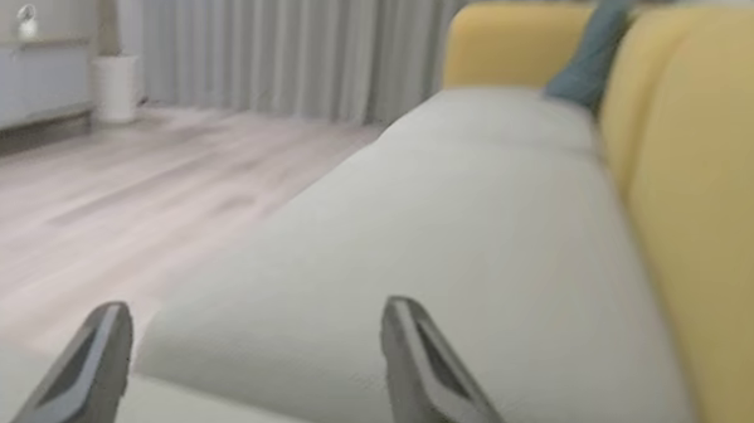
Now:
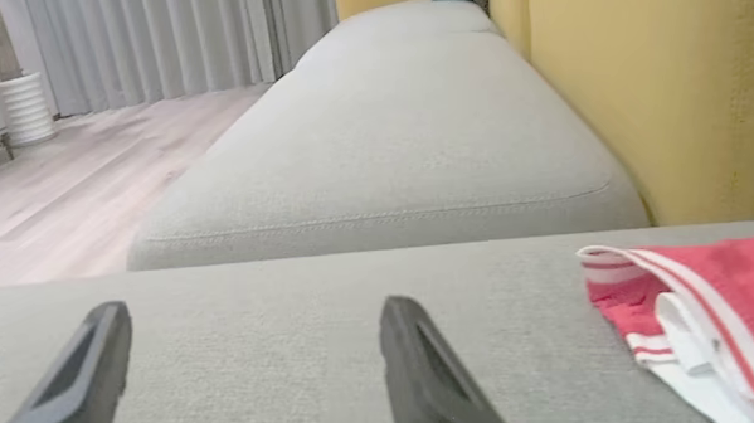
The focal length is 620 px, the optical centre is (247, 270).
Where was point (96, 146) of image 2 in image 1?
[171, 145]
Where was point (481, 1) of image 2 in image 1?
[593, 111]
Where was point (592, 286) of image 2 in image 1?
out of view
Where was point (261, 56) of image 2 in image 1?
[355, 95]
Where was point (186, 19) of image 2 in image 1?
[293, 41]
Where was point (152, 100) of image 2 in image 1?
[239, 109]
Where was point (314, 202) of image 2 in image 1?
[347, 344]
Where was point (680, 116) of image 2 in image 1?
out of view
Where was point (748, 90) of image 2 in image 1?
out of view
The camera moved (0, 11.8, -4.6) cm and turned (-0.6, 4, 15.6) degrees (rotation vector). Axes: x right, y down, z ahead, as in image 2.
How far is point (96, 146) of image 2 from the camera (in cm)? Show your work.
In image 1: (171, 145)
Lens distortion: small
Corrected for the turn = (171, 145) rotated by (0.6, -4, -15.6) degrees = (95, 168)
Shift in y = 168 − 146 = 22 px
Pixels from centre = 168 − 270 = -102 px
Depth = (focal length × move down − pixels from centre × move ahead) / shift = (620 × 11.8 − (-102) × (-4.6)) / 22 = (7316 − 469.2) / 22 = 6846.8 / 22 = 311.2 cm
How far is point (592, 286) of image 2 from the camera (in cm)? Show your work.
In image 1: out of view, so can't triangulate
Depth ≈ 31.9 cm
